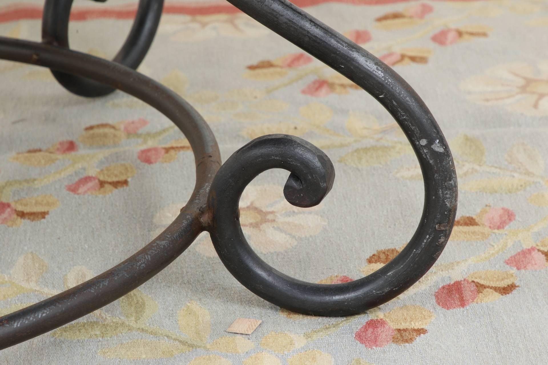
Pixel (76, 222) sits 70.1 cm from the camera.
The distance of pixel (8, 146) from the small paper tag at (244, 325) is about 34.1 cm.
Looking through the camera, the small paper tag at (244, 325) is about 59.6 cm away.
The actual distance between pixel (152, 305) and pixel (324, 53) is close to 21.7 cm.
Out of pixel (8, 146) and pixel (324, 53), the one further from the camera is pixel (8, 146).
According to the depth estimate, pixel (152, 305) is 61.4 cm from the camera.
